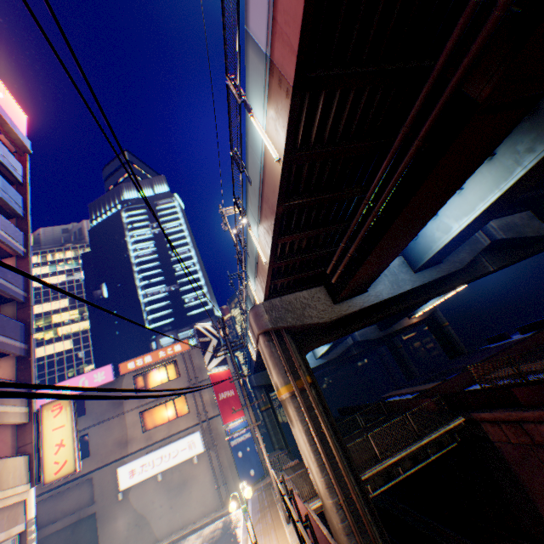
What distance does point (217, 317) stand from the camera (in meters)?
55.0

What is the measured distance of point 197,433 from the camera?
21391 millimetres

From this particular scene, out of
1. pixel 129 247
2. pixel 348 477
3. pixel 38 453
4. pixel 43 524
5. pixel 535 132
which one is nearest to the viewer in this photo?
pixel 535 132

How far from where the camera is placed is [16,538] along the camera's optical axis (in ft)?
35.1

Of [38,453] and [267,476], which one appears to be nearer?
[38,453]

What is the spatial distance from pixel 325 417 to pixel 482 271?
14490 mm

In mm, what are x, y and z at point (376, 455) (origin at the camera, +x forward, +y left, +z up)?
(13914, -5326, -9370)

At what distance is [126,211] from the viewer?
216 feet

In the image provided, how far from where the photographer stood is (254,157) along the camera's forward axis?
8.44 meters

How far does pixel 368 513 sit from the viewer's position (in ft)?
36.1

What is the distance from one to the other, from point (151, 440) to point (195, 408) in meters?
3.76

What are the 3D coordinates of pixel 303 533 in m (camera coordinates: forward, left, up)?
(5.11, -0.58, -4.91)

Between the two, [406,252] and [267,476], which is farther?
[267,476]

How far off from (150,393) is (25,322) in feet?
37.0

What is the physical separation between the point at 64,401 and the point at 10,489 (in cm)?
334

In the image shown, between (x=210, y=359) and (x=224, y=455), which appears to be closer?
(x=224, y=455)

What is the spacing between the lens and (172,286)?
57375mm

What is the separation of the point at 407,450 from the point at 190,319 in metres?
46.6

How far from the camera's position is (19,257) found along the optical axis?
1653cm

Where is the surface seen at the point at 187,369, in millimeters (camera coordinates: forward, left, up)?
(23422, 7283, -8381)

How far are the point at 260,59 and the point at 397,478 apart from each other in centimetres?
1976

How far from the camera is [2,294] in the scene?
47.9ft

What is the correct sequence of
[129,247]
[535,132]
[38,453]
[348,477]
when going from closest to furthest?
[535,132] → [348,477] → [38,453] → [129,247]
